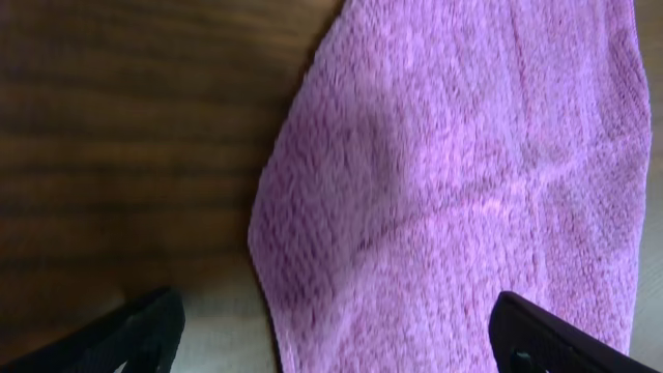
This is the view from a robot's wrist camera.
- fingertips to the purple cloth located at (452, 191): 9.0cm
